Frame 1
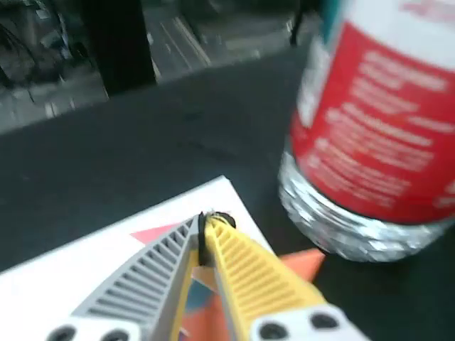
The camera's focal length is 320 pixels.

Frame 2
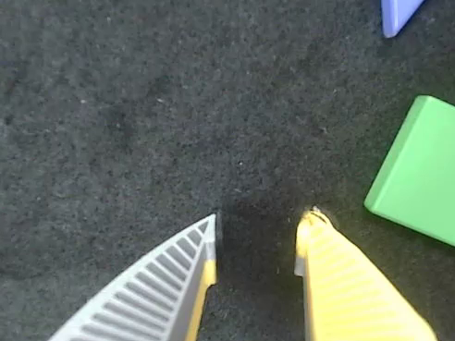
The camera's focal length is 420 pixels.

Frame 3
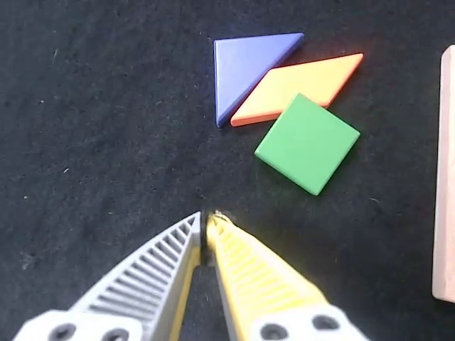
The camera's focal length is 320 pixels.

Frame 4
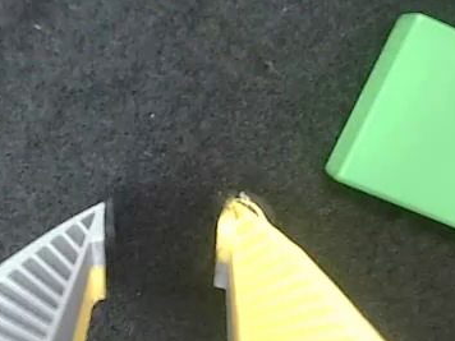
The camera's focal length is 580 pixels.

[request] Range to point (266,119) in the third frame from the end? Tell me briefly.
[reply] That's 0.13 meters.
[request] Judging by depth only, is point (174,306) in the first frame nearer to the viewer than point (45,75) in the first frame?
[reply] Yes
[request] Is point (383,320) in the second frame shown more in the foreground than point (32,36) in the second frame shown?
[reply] Yes
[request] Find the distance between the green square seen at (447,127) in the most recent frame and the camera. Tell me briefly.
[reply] It's about 0.13 meters away.
